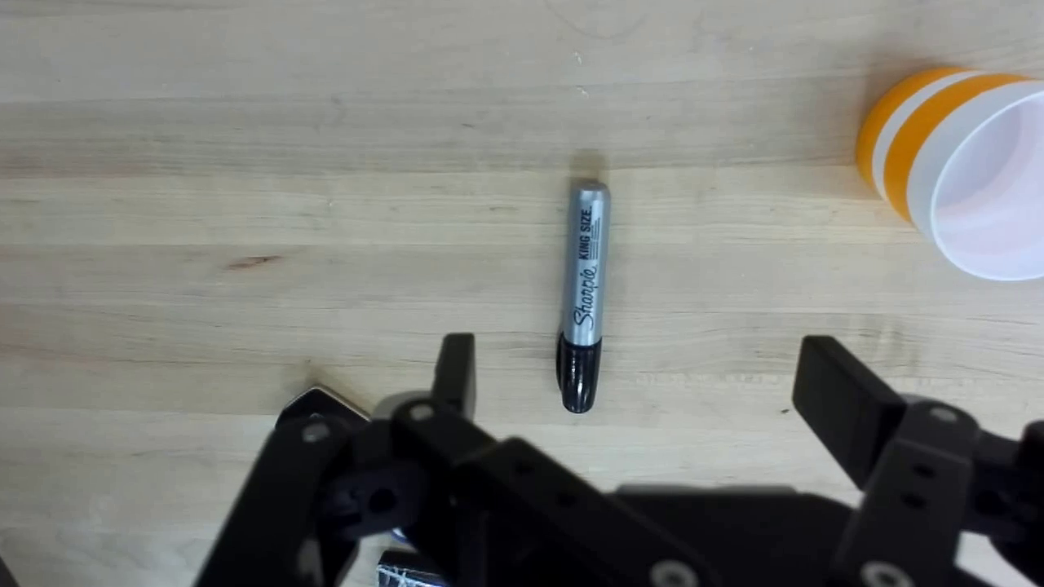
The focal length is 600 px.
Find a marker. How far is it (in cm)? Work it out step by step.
Pixel: (577, 355)
Edge pixels: (563, 294), (602, 298)
Size in the image = sqrt((602 - 563)^2 + (298 - 294)^2) = 39 px
True size ≈ 2.1 cm
Depth = focal length * true size / size in the image = 600 * 2.1 / 39 = 32.3 cm
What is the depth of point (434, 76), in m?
0.300
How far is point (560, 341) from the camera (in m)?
0.351
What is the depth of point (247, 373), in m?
0.400
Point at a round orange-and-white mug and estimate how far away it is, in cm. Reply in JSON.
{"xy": [951, 135], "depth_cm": 22.2}
